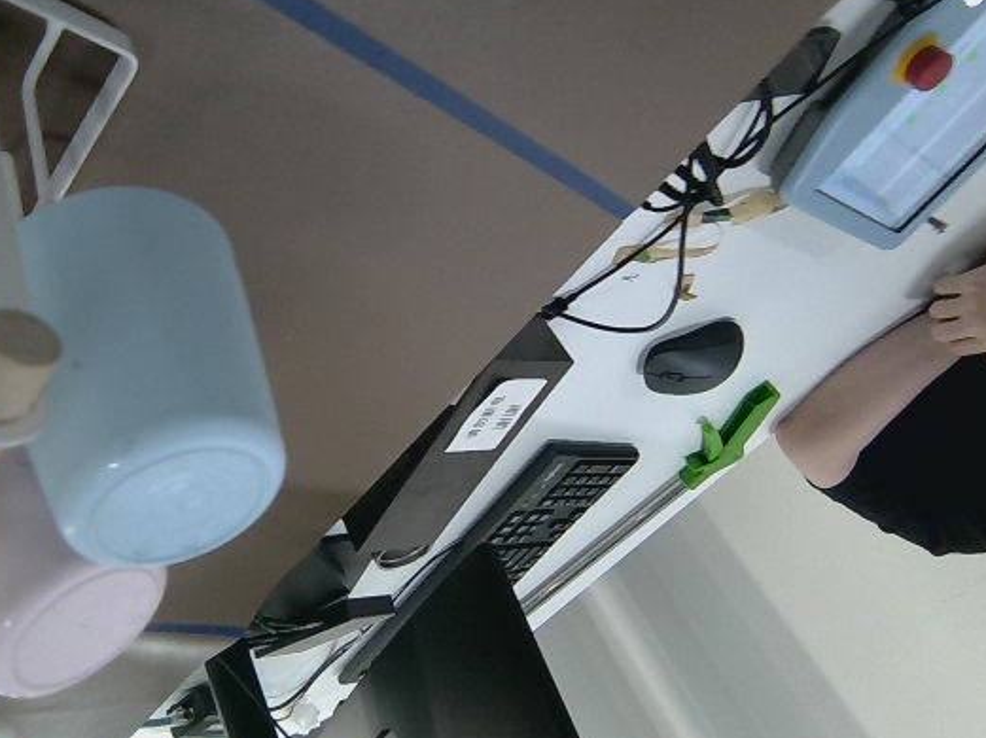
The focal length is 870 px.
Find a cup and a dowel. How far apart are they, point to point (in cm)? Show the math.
Cup: pixel (159, 445), depth ≈ 20.0 cm
Dowel: pixel (4, 371), depth ≈ 14.5 cm
Gap across the image ≈ 2.2 cm
Depth gap = 20.0 - 14.5 = 5.5 cm
Distance = √(gap across the image² + depth gap²) = √(2.2² + 5.5²) = 5.9 cm
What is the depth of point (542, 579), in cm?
112.8
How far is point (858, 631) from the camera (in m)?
2.08
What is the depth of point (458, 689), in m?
0.63
